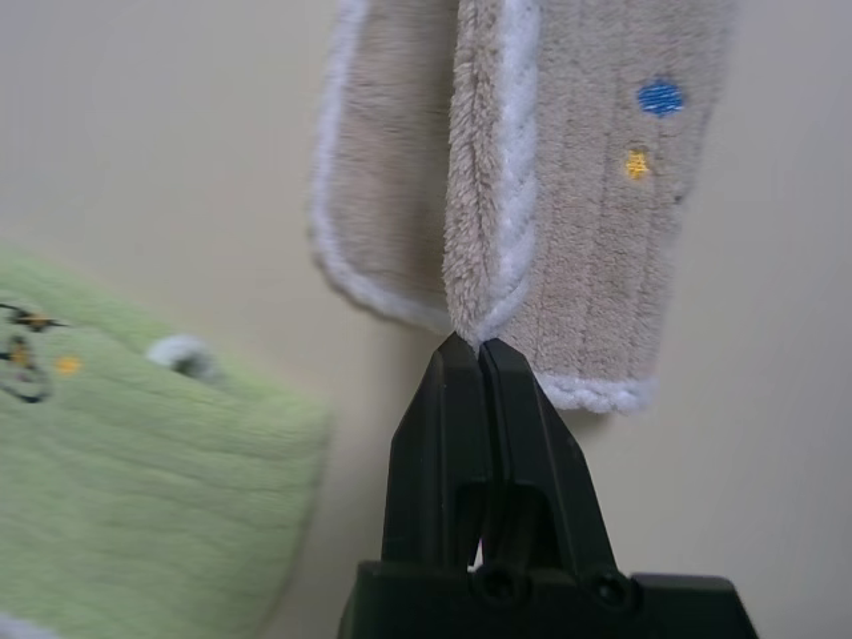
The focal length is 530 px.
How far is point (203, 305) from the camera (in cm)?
20.2
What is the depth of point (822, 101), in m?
0.157
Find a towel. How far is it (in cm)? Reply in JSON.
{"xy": [583, 99], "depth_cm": 16.6}
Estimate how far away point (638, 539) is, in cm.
18.5
